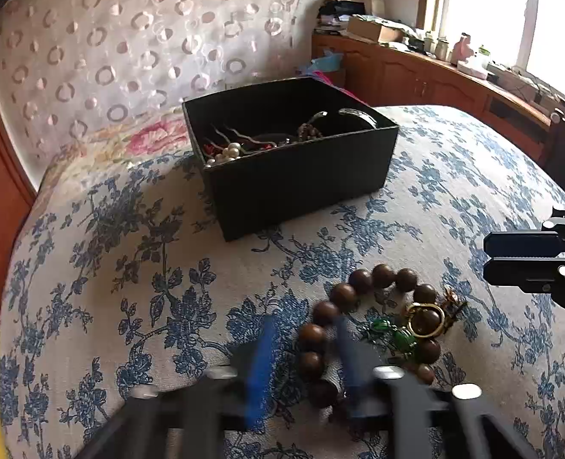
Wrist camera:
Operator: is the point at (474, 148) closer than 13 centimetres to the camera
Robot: no
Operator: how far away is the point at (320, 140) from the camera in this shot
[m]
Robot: roughly 0.14 metres
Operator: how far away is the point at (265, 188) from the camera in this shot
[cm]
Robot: roughly 15 centimetres
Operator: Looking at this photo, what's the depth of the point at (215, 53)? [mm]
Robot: roughly 1591 millimetres
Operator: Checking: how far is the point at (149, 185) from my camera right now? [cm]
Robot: roughly 22 centimetres
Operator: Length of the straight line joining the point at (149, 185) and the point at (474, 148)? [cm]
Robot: roughly 37 centimetres
